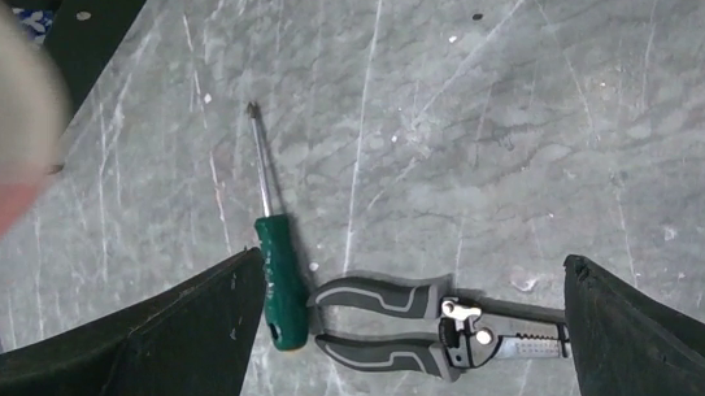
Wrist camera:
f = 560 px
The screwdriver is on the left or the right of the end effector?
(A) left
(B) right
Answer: A
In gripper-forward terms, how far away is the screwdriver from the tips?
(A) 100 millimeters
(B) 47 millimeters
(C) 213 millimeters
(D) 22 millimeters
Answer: A
